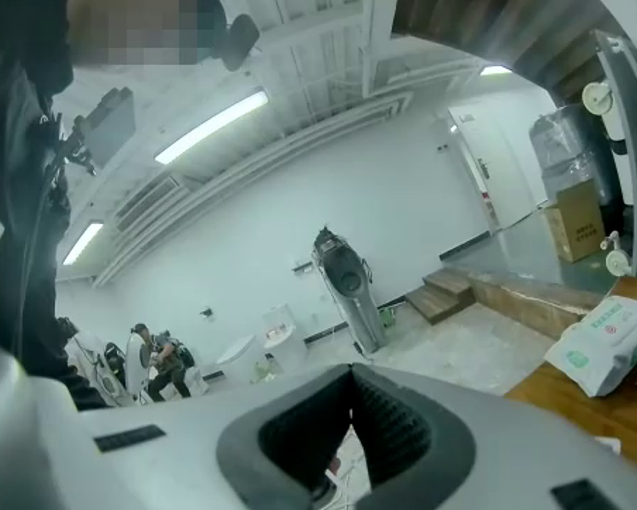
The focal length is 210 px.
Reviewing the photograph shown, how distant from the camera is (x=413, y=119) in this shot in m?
2.794

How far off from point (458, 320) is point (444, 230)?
5.197ft

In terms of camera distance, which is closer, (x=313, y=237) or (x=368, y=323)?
(x=368, y=323)

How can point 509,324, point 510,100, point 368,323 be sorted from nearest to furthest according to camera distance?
point 509,324 < point 368,323 < point 510,100

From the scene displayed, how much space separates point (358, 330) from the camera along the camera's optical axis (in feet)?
6.581

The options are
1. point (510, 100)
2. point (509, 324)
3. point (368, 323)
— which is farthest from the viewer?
point (510, 100)

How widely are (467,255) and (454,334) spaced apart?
56.15 inches

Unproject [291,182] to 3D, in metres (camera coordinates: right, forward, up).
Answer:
(-0.416, 3.091, 1.065)

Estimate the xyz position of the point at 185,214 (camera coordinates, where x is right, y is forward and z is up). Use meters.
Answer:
(-2.212, 3.317, 0.670)

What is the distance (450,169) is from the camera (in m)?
2.742

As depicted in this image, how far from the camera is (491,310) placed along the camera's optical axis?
1.507m

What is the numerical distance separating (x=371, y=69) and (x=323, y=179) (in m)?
1.546

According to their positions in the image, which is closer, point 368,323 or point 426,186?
point 368,323

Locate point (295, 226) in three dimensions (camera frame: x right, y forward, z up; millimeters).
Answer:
(-340, 3101, 418)

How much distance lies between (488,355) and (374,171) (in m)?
2.665

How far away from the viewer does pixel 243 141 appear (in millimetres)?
2747

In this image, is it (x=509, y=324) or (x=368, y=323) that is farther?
(x=368, y=323)

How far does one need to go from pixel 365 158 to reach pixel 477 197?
6.000ft

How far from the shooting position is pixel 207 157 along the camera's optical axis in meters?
2.728

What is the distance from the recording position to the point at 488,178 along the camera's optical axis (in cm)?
256.5

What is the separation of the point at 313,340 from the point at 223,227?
87.78 inches

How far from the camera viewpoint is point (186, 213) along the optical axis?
10.794 ft

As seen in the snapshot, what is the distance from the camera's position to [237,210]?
3.235 metres
